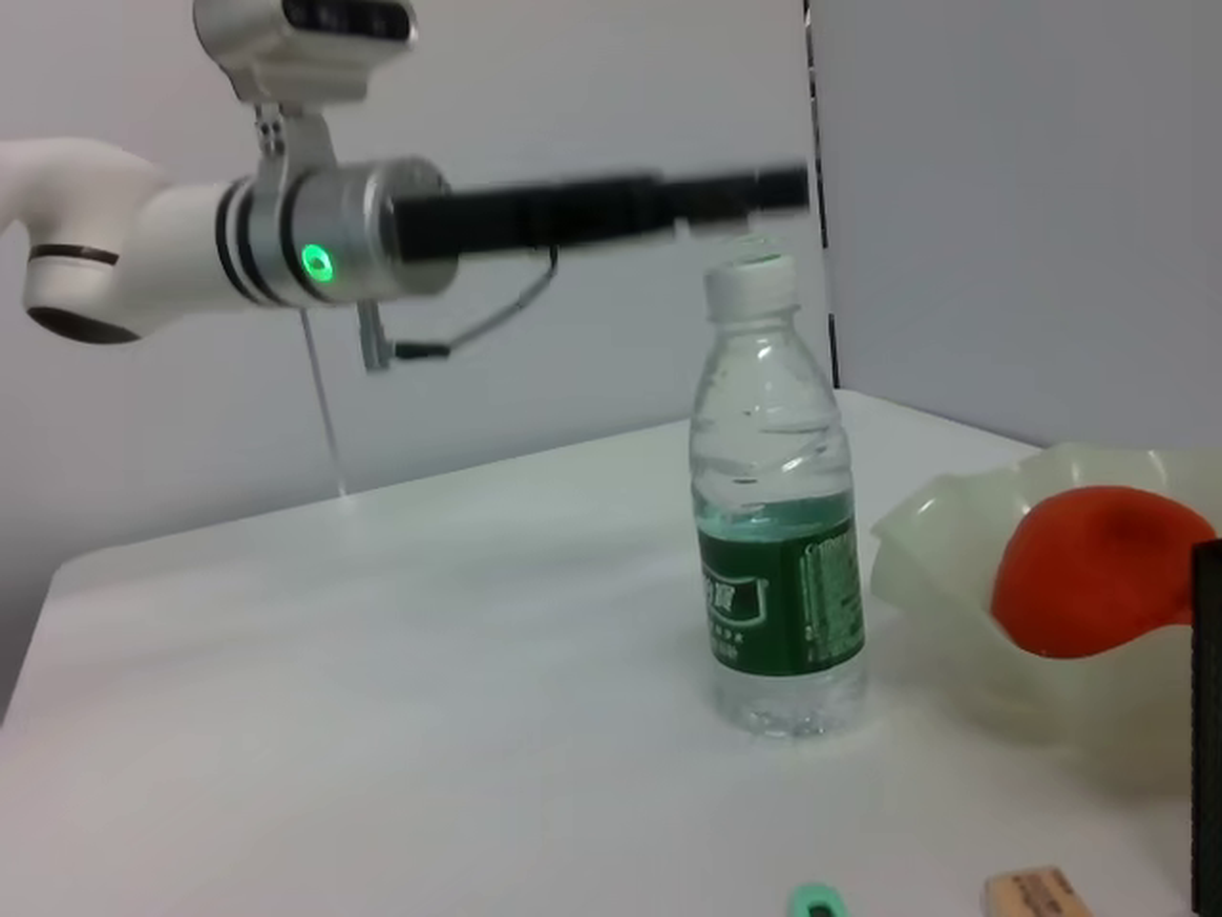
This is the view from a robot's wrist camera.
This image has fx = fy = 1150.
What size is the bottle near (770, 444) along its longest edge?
17.7 cm
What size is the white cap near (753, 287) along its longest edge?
3.1 cm
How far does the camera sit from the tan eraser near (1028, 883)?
32.3 cm
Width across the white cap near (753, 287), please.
2.0 cm
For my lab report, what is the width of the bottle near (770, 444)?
5.7 cm
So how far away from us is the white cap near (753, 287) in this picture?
39.6 cm
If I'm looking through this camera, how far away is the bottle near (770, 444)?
40.4 cm
